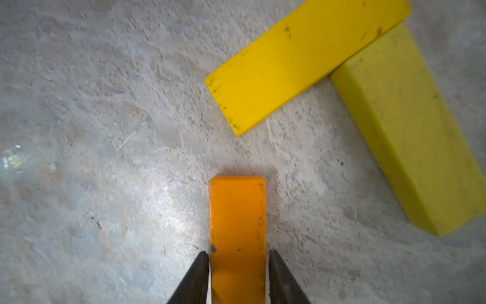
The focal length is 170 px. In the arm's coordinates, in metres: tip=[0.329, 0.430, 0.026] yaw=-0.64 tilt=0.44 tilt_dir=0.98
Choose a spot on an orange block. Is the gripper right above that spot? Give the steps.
Orange block: at (236, 210)
Going straight down, the gripper lands at: (236, 258)
Error right in the image ~ -0.001 m
Error up in the image ~ 0.029 m
Image right, in the arm's axes = (cos(yaw), sin(yaw)) = (cos(-0.64), sin(-0.64)) = (0.802, -0.597)
Image up, in the arm's axes = (-sin(yaw), cos(yaw)) = (0.597, 0.802)
Move = error right * image right + error up * image up = -0.001 * (0.802, -0.597) + 0.029 * (0.597, 0.802) = (0.017, 0.024) m
Goal = tip + move = (0.329, 0.430) + (0.017, 0.024) = (0.346, 0.454) m
Distance to move = sqrt(0.017**2 + 0.024**2) = 0.029 m
Lined up (within 0.02 m)? 0.029 >= 0.02, so no
